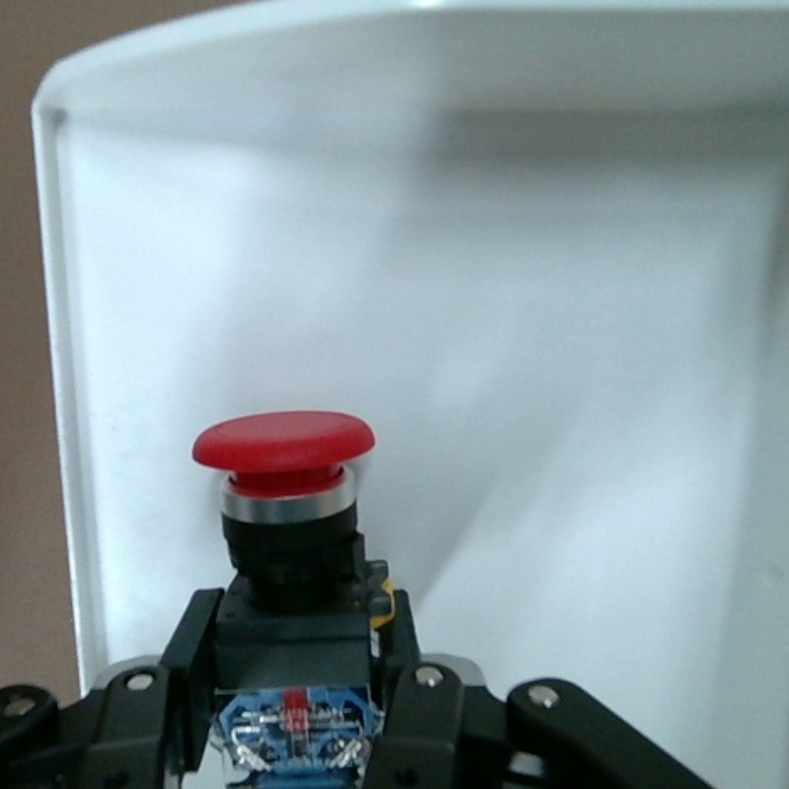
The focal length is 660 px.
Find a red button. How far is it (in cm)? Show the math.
Position in the image: (277, 452)
Edges: (202, 462), (373, 445)
Apparent size = sqrt((373 - 202)**2 + (462 - 445)**2) = 172 px
Actual size ~ 3.9 cm
Distance from the camera = focal length * actual size / apparent size = 660 * 3.9 / 172 = 15.0 cm
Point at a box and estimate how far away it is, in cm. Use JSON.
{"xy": [547, 228], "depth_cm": 17.1}
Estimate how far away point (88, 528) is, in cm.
16.9
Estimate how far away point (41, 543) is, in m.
0.33
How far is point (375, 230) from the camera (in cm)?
16.8
